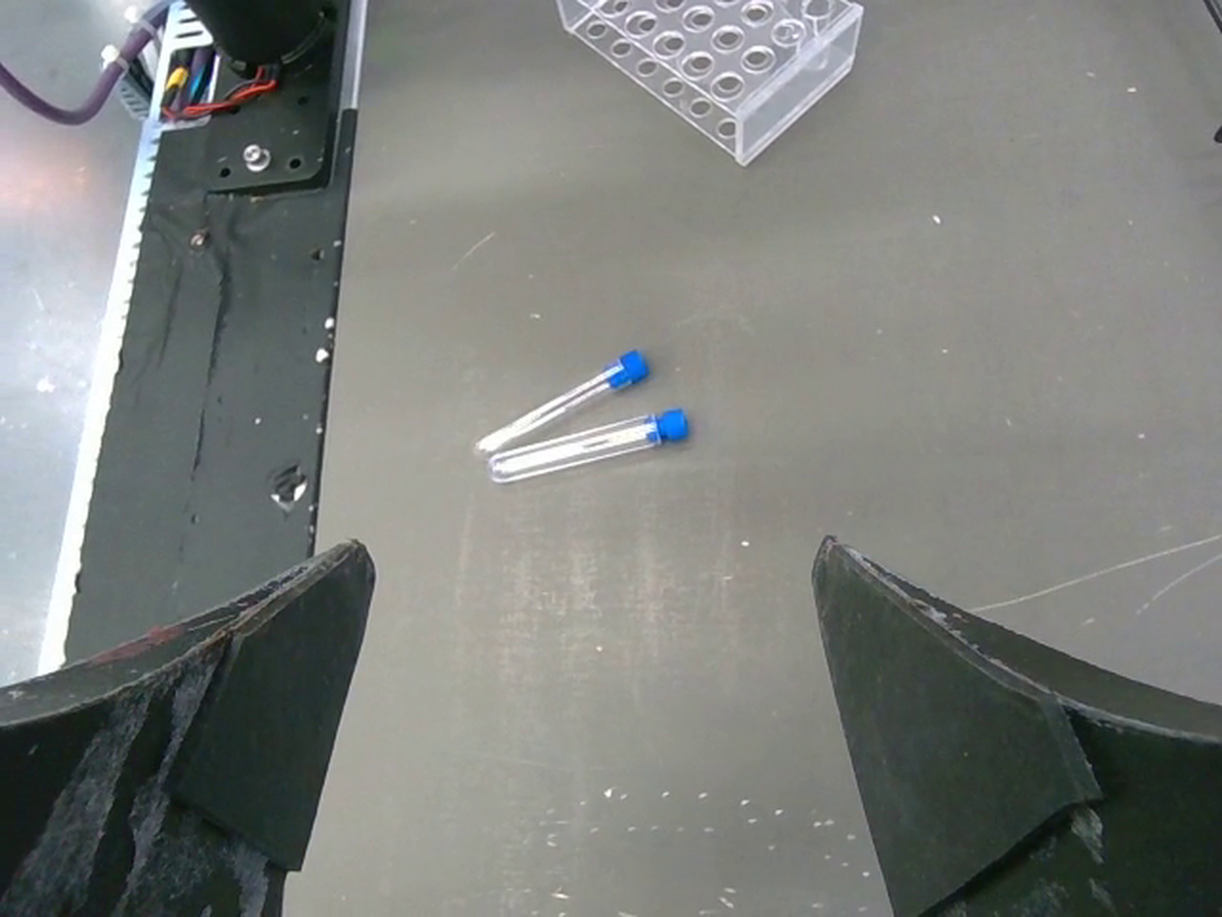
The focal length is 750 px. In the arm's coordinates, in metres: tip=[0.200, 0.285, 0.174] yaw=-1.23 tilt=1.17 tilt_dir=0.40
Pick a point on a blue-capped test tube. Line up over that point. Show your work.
Blue-capped test tube: at (631, 367)
Spot straight below the gripper: (651, 631)
Offset right in the image ~ -0.006 m
Offset up in the image ~ 0.111 m
Image right, in the arm's axes = (cos(yaw), sin(yaw)) = (cos(-1.23), sin(-1.23)) = (0.334, -0.942)
Image up, in the arm's axes = (-sin(yaw), cos(yaw)) = (0.942, 0.334)
Move = offset right * image right + offset up * image up = -0.006 * (0.334, -0.942) + 0.111 * (0.942, 0.334) = (0.103, 0.043) m
Goal = tip + move = (0.200, 0.285) + (0.103, 0.043) = (0.303, 0.328) m
Length of the move = sqrt(0.103**2 + 0.043**2) = 0.112 m
Lined up before the move (within 0.02 m)? 0.112 >= 0.02, so no
